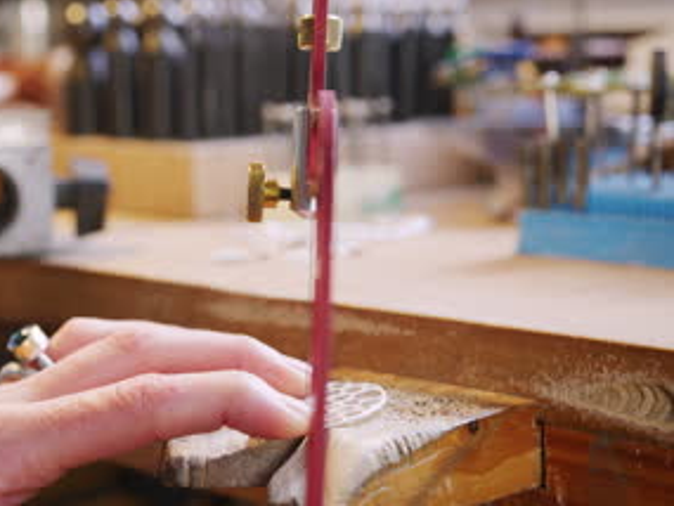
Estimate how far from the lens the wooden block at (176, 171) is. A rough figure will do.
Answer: From where the picture was taken, the wooden block at (176, 171) is about 1.2 meters away.
